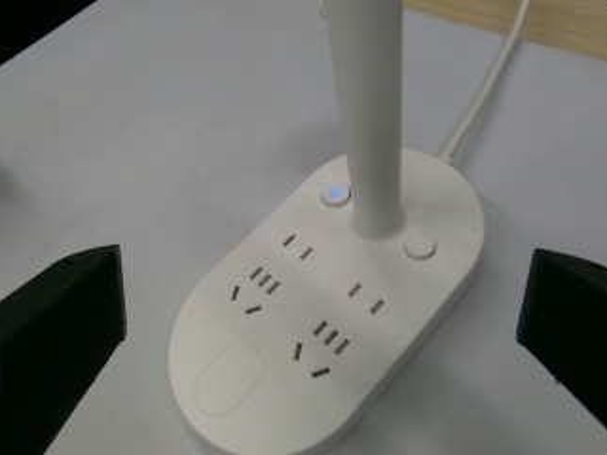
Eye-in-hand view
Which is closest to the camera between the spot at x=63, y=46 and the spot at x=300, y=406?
The spot at x=300, y=406 is the nearer one.
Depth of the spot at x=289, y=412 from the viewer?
About 6.7 in from the camera.
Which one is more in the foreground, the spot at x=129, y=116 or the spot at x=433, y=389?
The spot at x=433, y=389, it seems.
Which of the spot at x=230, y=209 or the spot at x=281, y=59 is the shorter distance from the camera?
Pretty sure it's the spot at x=230, y=209.
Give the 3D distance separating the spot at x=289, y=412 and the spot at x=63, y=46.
The distance is about 18.8 in.
